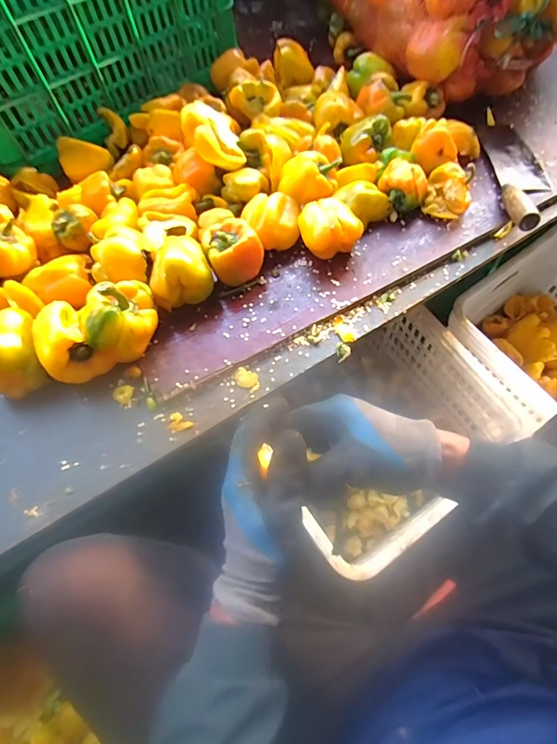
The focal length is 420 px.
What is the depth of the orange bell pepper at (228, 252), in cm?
58.7
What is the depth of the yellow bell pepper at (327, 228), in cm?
61.1
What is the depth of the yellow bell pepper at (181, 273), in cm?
56.9
